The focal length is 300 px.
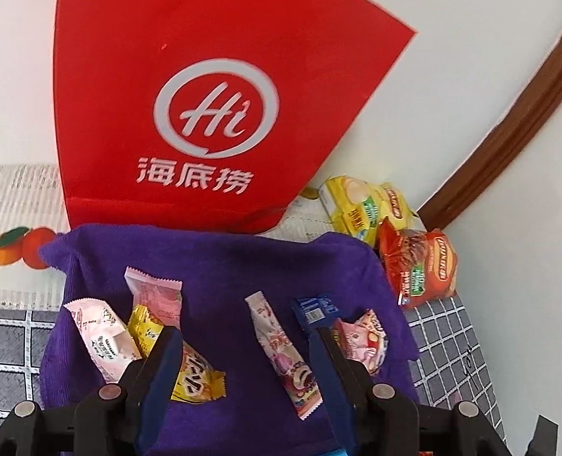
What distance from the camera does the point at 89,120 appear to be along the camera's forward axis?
16.4cm

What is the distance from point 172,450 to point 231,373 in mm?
85

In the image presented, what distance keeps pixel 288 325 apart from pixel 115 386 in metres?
0.23

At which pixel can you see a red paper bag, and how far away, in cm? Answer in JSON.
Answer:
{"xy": [202, 87], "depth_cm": 17.3}

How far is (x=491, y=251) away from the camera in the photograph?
54.7cm

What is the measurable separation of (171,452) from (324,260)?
25.1 centimetres

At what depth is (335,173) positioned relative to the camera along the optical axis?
1.562ft

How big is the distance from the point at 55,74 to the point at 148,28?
64 millimetres

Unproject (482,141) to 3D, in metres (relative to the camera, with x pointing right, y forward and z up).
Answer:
(0.433, 0.523, 0.192)

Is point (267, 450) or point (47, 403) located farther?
point (267, 450)

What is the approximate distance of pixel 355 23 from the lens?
6.21 inches

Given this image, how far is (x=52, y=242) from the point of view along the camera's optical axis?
0.20 m

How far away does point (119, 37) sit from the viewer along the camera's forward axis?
12.6cm

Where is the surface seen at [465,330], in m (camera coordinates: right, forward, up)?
(0.332, 0.440, -0.170)

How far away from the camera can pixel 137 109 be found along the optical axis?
171 mm

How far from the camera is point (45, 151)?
265 mm

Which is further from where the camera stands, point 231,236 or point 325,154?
point 231,236

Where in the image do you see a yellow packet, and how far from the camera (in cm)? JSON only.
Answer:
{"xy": [192, 372], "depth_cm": 17.6}

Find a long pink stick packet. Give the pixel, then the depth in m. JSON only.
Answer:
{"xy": [285, 357], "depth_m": 0.243}

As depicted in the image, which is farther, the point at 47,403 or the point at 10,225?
the point at 10,225
